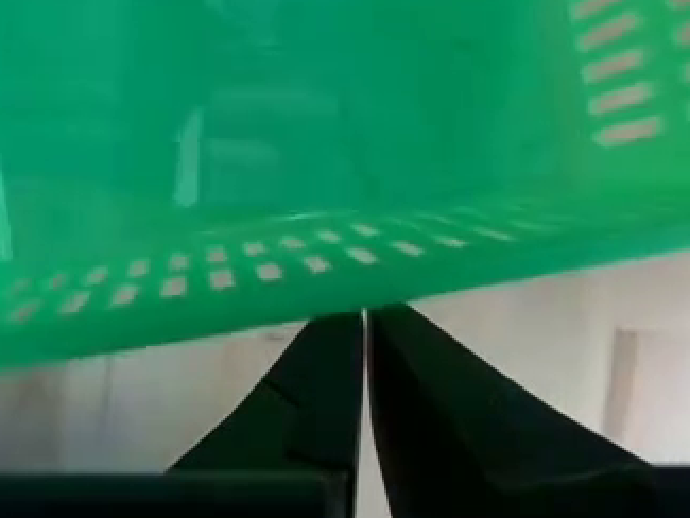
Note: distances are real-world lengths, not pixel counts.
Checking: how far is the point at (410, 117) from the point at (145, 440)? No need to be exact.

12 centimeters

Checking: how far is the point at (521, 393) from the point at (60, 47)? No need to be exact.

16 centimeters

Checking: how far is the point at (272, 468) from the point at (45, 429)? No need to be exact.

16 centimeters

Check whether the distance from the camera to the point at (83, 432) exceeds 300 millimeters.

No

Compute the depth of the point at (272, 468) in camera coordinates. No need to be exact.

6 centimeters

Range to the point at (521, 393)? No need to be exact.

7 centimeters

